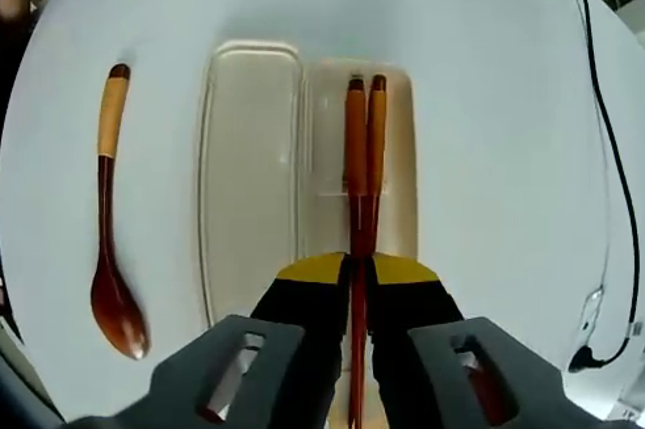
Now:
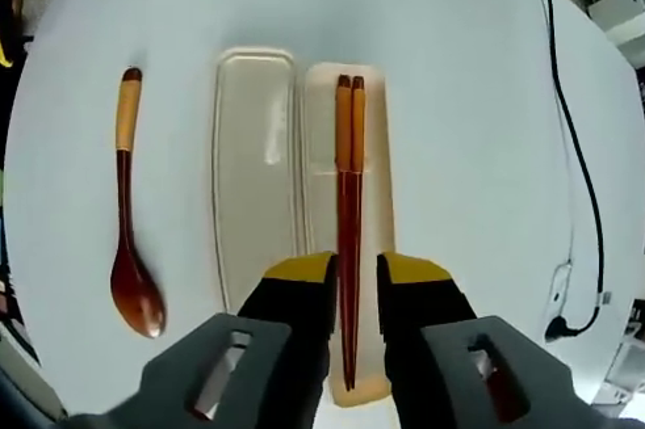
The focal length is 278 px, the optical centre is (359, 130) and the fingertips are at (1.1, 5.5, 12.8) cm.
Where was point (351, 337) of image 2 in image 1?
[357, 375]
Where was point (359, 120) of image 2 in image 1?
[378, 123]
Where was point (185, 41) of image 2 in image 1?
[179, 33]
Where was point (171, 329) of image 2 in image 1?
[155, 351]
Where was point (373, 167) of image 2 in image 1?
[394, 177]
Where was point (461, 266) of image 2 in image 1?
[478, 288]
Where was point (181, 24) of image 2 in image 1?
[176, 15]
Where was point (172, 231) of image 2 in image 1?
[155, 247]
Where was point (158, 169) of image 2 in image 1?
[142, 177]
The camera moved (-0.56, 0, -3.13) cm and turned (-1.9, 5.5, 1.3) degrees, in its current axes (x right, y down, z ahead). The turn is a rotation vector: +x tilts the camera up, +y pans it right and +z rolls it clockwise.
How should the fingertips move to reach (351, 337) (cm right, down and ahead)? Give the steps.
In image 1: (357, 375)
Lens distortion: too large to triangulate
Depth ≈ 15.3 cm
Right of the camera ≈ -0.6 cm
Down from the camera ≈ 14.5 cm
Offset = (right, down, depth) − fingertips = (-0.6, 14.5, 15.3) − (1.1, 5.5, 12.8) = (-1.7, 9.0, 2.5) cm
Between the fingers? no
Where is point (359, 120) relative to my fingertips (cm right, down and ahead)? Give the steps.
In image 1: (378, 123)
Lens distortion: small
With the camera's turn undone = (378, 123) rotated by (1.9, -5.5, -1.3) degrees = (351, 114)
Shift in x = 351 − 359 = -8 px, too small to triangulate
Depth ≈ 17.7 cm
Right of the camera = (x − centre x) × depth / focal length = (359 − 359) × 17.7 / 278 = 0.0 cm
Down from the camera = (y − centre y) × depth / focal length = (120 − 130) × 17.7 / 278 = -0.6 cm
Offset = (right, down, depth) − fingertips = (0.0, -0.6, 17.7) − (1.1, 5.5, 12.8) = (-1.1, -6.1, 4.9) cm
Between the fingers? no
